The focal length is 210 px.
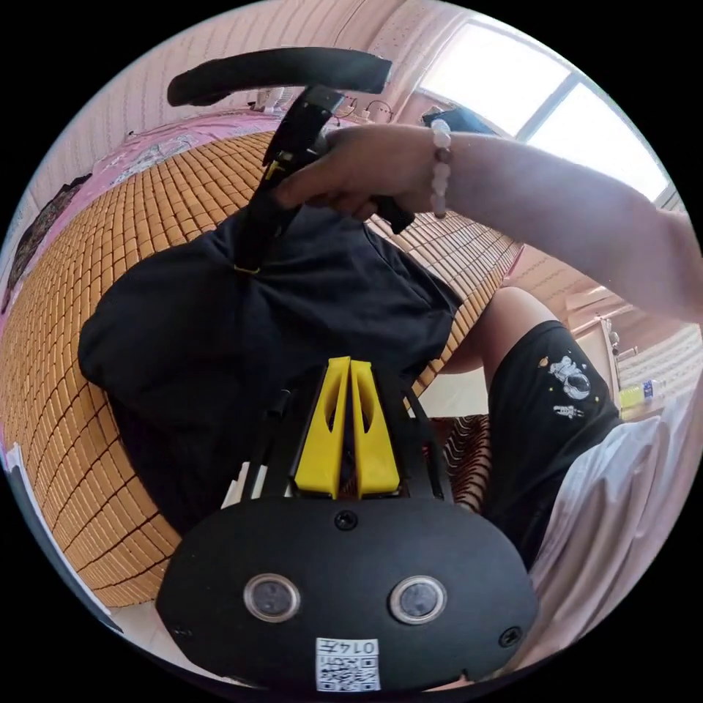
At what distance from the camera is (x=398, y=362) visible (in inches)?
8.44

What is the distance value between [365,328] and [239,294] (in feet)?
0.41

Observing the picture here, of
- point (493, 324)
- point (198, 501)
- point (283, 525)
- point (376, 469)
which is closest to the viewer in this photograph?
point (283, 525)

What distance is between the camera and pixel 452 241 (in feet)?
1.21

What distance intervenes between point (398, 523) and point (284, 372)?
154 mm

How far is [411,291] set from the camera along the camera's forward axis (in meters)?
0.25

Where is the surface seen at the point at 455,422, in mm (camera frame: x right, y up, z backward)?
(176, -116, -330)

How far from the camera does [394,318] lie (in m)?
0.23

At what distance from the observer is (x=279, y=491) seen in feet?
0.18

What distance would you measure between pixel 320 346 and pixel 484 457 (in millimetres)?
267

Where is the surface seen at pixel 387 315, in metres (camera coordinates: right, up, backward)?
(0.035, 0.047, -0.226)

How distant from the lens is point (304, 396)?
9.2 cm

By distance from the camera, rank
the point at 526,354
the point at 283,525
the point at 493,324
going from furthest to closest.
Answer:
the point at 493,324 > the point at 526,354 > the point at 283,525

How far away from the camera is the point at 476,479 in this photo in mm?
225

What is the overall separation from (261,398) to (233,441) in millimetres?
45

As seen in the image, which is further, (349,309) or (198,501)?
(349,309)

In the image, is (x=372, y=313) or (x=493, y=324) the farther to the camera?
(x=493, y=324)

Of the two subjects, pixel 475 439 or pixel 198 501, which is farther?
pixel 475 439

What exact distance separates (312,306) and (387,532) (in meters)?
0.18

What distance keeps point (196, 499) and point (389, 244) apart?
14.57 inches

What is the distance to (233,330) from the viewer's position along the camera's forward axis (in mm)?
161

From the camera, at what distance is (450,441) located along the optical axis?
1.017ft

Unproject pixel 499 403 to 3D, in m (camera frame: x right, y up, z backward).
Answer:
(0.216, -0.069, -0.261)
